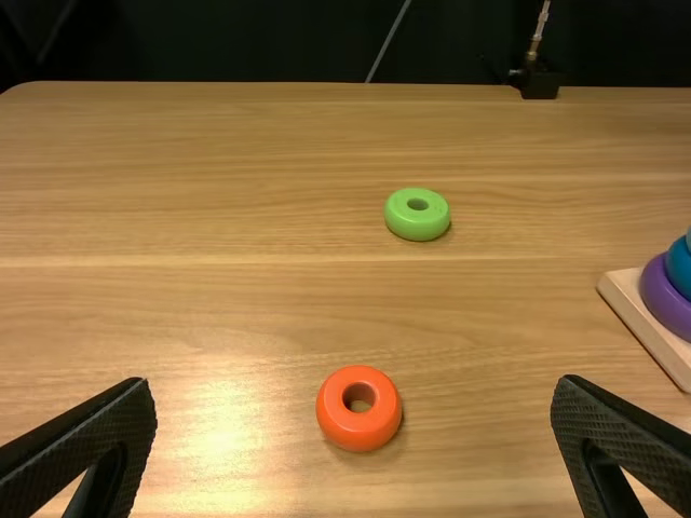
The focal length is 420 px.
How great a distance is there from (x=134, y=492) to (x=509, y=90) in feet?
2.03

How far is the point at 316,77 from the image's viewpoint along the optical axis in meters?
0.62

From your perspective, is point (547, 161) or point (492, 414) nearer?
point (492, 414)

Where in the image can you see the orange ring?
(358, 409)

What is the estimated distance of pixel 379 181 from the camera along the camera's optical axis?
1.290 feet

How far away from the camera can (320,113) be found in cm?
49.8

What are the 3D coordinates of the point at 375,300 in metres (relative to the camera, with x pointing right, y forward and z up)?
(0.017, 0.285, -0.029)

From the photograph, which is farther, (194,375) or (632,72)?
(632,72)

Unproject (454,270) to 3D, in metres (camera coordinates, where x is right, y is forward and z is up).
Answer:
(0.076, 0.308, -0.010)

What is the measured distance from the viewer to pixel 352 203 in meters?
0.37

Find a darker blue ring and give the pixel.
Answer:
[679,264]

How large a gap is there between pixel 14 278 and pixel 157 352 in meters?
0.13

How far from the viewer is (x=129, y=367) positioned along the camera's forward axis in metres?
0.24

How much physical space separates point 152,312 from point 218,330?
0.157 feet

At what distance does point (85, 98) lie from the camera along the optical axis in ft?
1.70

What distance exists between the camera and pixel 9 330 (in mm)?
259

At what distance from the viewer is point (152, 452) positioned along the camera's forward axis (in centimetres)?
20.7

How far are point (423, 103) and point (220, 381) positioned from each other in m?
0.43

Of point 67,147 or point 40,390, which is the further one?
point 67,147
